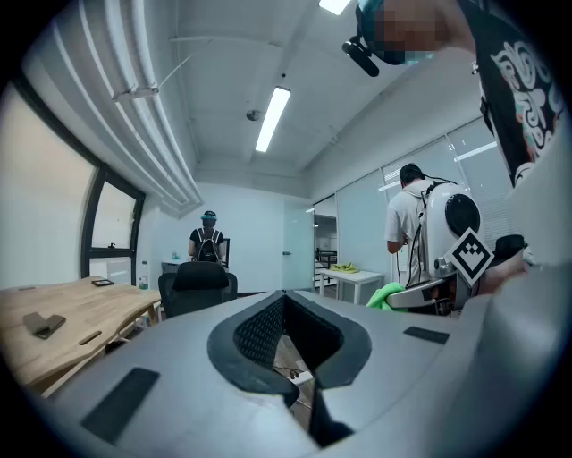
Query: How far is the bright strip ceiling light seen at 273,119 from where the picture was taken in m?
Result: I'd say 1.62m.
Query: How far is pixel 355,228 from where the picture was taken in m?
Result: I'd say 2.35m.
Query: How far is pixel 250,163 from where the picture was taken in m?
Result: I'd say 3.28m.
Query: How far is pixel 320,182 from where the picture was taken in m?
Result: I'd say 3.38m.
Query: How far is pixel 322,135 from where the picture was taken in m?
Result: I'd say 2.52m.
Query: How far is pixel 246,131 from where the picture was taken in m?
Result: I'd say 2.33m.
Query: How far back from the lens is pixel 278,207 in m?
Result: It's roughly 3.37m from the lens.
